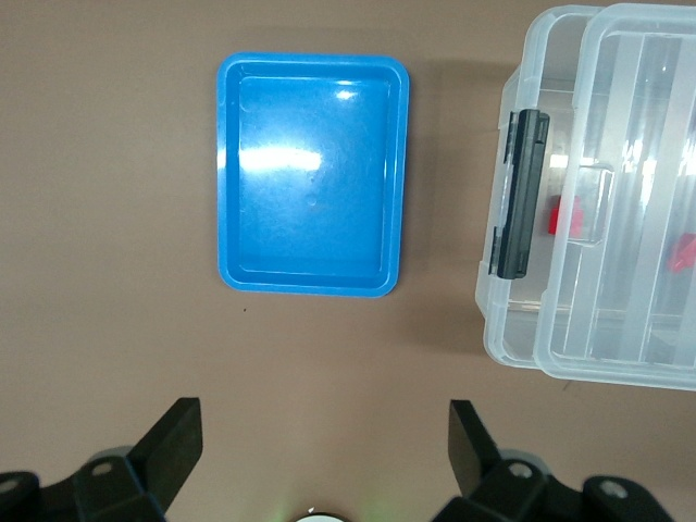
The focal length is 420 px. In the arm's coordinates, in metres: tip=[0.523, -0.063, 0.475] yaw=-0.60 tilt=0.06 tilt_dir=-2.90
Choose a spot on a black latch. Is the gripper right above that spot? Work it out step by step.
Black latch: pixel (527, 131)
Going straight down, the gripper lands at: (357, 265)
Error right in the image ≈ 0.184 m
Error up in the image ≈ 0.160 m
Image right, in the arm's axes = (cos(yaw), sin(yaw)) = (cos(-0.60), sin(-0.60)) = (0.825, -0.565)
Image up, in the arm's axes = (-sin(yaw), cos(yaw)) = (0.565, 0.825)
Move = error right · image right + error up · image up = 0.184 · (0.825, -0.565) + 0.160 · (0.565, 0.825) = (0.242, 0.028) m
Goal = tip + move = (0.523, -0.063) + (0.242, 0.028) = (0.765, -0.035) m
Length of the move = √(0.242² + 0.028²) = 0.244 m
Lined up (within 0.02 m)? 0.244 ≥ 0.02, so no
